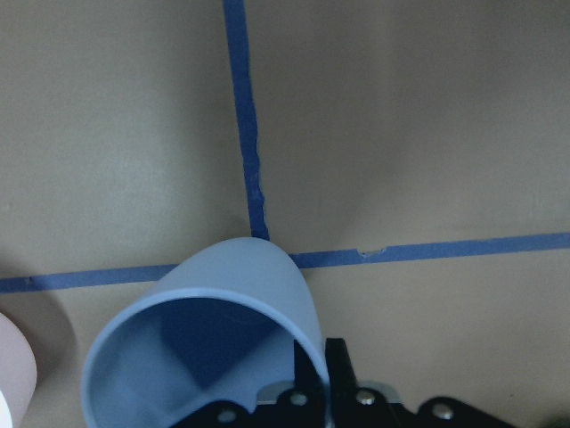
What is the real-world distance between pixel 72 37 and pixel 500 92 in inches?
8.29

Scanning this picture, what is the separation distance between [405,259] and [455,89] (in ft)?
0.314

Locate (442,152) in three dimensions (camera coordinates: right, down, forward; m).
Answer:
(0.078, -0.032, 0.218)

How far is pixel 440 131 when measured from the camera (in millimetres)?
214

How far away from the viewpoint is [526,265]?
24.1cm

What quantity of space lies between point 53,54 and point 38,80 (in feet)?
0.051

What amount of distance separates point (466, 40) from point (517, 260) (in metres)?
0.127

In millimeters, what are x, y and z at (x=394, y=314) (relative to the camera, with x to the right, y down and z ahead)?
(62, 62, 254)

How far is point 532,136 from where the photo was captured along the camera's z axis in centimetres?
21.5

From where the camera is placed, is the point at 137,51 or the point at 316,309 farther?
the point at 316,309

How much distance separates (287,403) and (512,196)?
0.174 meters

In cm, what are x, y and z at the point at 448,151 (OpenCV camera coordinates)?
(8.2, -3.2, 21.8)

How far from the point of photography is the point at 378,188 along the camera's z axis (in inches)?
8.88

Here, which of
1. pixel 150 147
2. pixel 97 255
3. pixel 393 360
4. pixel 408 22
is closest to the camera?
pixel 408 22

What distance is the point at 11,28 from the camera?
0.198 meters

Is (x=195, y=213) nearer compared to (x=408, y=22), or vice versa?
(x=408, y=22)

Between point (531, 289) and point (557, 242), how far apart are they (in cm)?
3.2

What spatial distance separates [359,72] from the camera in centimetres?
20.4

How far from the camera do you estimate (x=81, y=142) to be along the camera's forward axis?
0.714ft

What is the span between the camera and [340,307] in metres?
0.252

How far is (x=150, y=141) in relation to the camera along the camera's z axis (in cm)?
21.7

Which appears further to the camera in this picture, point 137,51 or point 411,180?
point 411,180

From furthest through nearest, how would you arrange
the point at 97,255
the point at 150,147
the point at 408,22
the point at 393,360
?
1. the point at 393,360
2. the point at 97,255
3. the point at 150,147
4. the point at 408,22
